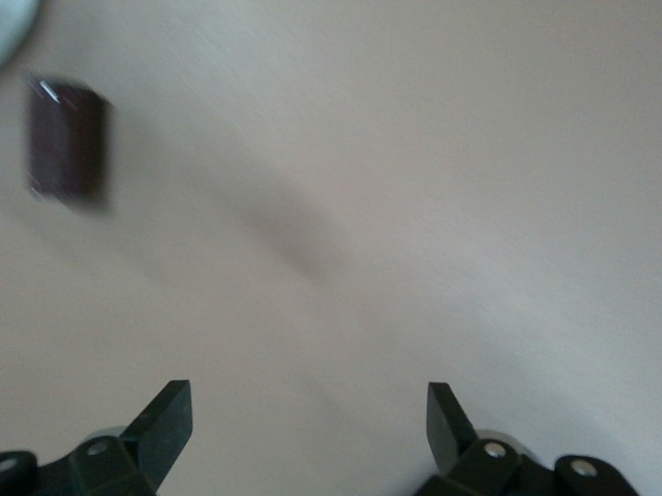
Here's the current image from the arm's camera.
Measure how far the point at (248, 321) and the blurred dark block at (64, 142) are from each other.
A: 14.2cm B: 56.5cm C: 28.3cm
A
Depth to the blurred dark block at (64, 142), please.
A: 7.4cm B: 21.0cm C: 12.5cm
B
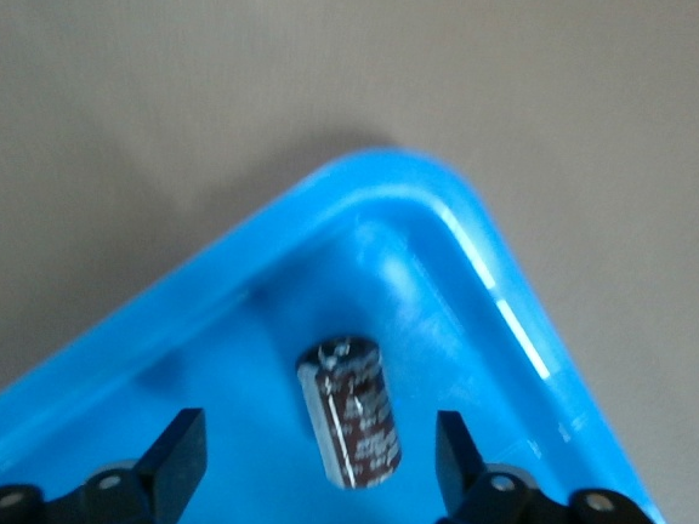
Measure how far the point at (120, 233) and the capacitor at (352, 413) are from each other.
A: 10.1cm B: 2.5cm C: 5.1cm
A
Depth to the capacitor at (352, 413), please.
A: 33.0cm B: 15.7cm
B
